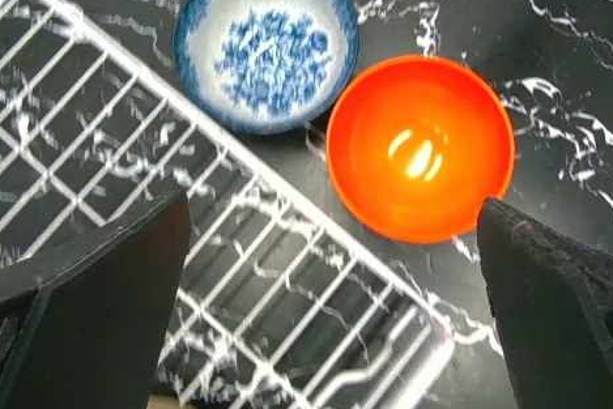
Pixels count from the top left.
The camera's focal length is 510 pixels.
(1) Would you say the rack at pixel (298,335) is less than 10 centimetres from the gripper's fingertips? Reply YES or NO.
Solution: NO
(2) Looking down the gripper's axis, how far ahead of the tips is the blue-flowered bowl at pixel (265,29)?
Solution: Approx. 21.9 centimetres.
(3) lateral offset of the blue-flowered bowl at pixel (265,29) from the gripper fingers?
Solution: 5.1 centimetres left.
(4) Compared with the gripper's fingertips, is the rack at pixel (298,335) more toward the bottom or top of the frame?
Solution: Bottom.
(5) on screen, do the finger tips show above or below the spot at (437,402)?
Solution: Above.
